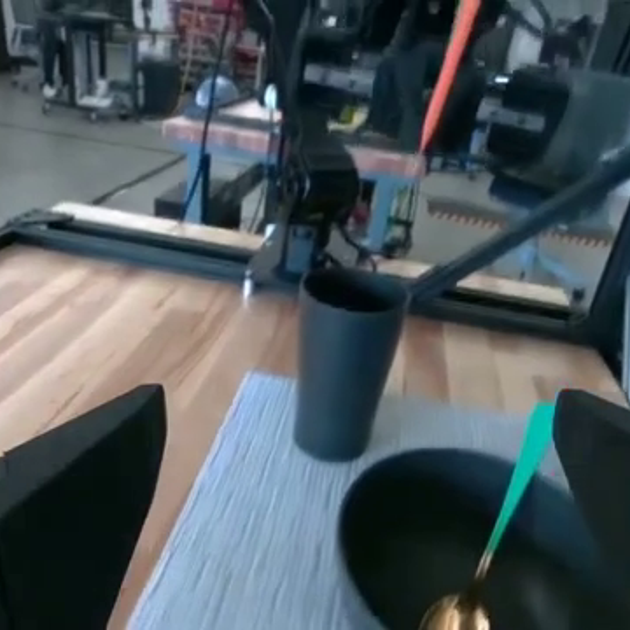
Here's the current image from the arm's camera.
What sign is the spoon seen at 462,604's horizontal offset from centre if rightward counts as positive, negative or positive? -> Positive
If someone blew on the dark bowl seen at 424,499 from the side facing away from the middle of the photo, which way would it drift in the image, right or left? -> Left
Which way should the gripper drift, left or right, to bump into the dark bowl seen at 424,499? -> Right
